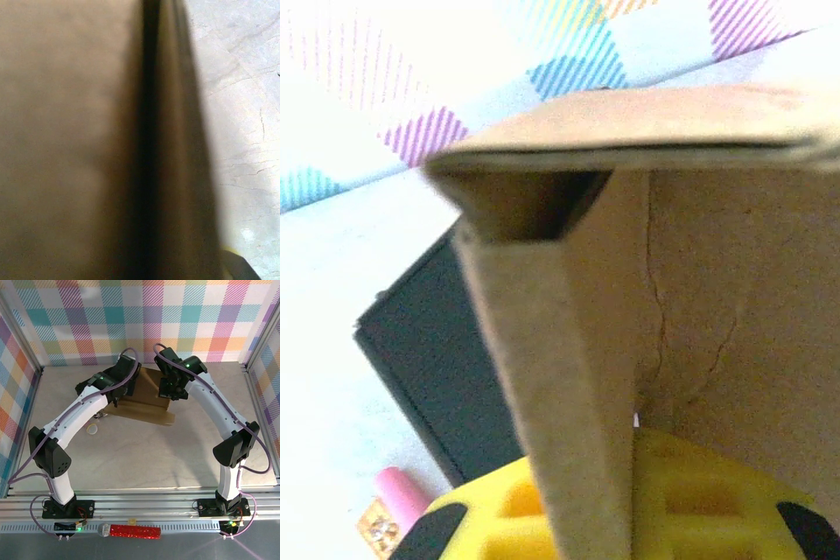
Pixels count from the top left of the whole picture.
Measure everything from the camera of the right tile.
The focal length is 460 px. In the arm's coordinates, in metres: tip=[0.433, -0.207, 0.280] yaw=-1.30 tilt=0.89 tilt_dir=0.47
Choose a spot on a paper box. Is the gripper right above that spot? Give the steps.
Paper box: at (810, 292)
Where the gripper would land: (620, 455)
Offset right in the picture ≈ 0.045 m
Offset up in the picture ≈ 0.038 m
Picture right, in the arm's axes = (cos(yaw), sin(yaw)) = (cos(-1.30), sin(-1.30)) = (0.267, -0.964)
Picture up, in the arm's axes = (-sin(yaw), cos(yaw)) = (0.964, 0.267)
Move = offset right × picture right + offset up × picture up = 0.045 × (0.267, -0.964) + 0.038 × (0.964, 0.267) = (0.049, -0.033) m
Goal = tip + move = (0.433, -0.207) + (0.049, -0.033) = (0.482, -0.240) m
Length of the move = √(0.049² + (-0.033)²) = 0.059 m
Lined up (within 0.02 m)? 0.059 ≥ 0.02, so no
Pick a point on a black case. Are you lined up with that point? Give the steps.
Black case: at (438, 351)
Where the gripper would land: (620, 455)
Offset right in the picture ≈ -0.182 m
Offset up in the picture ≈ 0.083 m
Picture right, in the arm's axes = (cos(yaw), sin(yaw)) = (cos(-1.30), sin(-1.30)) = (0.267, -0.964)
Picture up, in the arm's axes = (-sin(yaw), cos(yaw)) = (0.964, 0.267)
Move = offset right × picture right + offset up × picture up = -0.182 × (0.267, -0.964) + 0.083 × (0.964, 0.267) = (0.031, 0.198) m
Goal = tip + move = (0.433, -0.207) + (0.031, 0.198) = (0.464, -0.009) m
Length of the move = √(0.031² + 0.198²) = 0.200 m
Lined up (within 0.02 m)? 0.200 ≥ 0.02, so no
